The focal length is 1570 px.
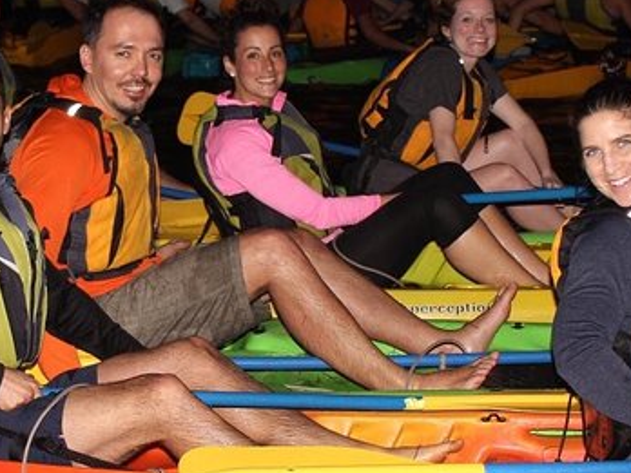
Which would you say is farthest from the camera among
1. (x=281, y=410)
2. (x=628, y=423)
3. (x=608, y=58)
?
(x=608, y=58)

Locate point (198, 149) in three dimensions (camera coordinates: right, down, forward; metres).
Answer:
(-0.40, -0.30, 5.33)

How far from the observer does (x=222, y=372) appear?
4305 mm

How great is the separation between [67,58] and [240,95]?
29.2 ft

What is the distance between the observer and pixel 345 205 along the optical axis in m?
5.32

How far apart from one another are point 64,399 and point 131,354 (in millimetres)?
321

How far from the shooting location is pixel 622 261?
142 inches

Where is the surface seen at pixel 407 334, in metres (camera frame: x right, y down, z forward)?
(0.29, 0.31, 4.97)

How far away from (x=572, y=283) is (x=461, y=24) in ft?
8.53

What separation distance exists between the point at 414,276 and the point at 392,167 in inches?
18.9

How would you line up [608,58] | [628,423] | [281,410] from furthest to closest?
[608,58]
[281,410]
[628,423]

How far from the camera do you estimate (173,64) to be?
13510 millimetres

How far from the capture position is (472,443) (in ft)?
15.0

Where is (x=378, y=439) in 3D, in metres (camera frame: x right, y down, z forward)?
(0.19, 0.60, 4.66)

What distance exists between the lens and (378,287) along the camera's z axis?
5.34m

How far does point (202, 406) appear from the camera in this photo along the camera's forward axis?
400 centimetres

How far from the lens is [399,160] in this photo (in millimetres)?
6235

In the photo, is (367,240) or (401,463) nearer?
(401,463)

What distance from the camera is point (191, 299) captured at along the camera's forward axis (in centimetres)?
476

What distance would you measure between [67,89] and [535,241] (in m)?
2.42

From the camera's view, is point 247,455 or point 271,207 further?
point 271,207

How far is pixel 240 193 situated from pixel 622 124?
1877 mm

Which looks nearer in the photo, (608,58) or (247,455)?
(247,455)
